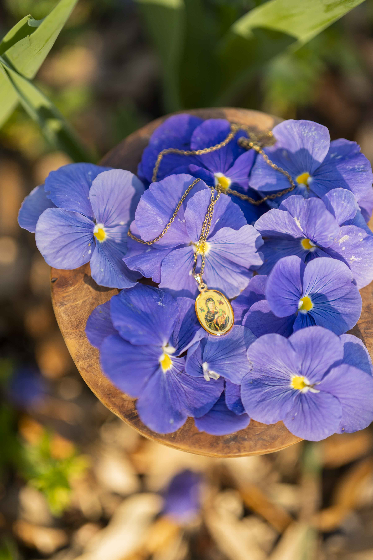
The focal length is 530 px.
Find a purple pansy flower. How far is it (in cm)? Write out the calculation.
Location: (152, 354)
Edge pixels: (120, 293), (185, 420)
Apparent size = √((185 − 120)² + (420 − 293)²) = 143 px
True size ≈ 5.1 cm
Distance = focal length × true size / apparent size = 530 × 5.1 / 143 = 18.9 cm
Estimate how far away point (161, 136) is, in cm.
22.0
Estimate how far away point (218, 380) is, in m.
0.193
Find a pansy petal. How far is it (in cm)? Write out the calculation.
Location: (175, 399)
Edge pixels: (138, 412), (221, 382)
Apparent size = √((221 − 138)² + (412 − 382)²) = 88 px
True size ≈ 3.1 cm
Distance = focal length × true size / apparent size = 530 × 3.1 / 88 = 18.7 cm
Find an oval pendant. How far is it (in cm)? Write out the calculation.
Location: (214, 312)
Edge pixels: (204, 290), (224, 334)
Apparent size = √((224 − 204)² + (334 − 290)²) = 48 px
True size ≈ 1.7 cm
Distance = focal length × true size / apparent size = 530 × 1.7 / 48 = 18.8 cm
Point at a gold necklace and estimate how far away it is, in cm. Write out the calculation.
Location: (214, 299)
Edge pixels: (201, 325), (232, 123)
Apparent size = √((232 − 201)² + (325 − 123)²) = 204 px
True size ≈ 7.6 cm
Distance = focal length × true size / apparent size = 530 × 7.6 / 204 = 19.7 cm
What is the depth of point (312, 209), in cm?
18.8
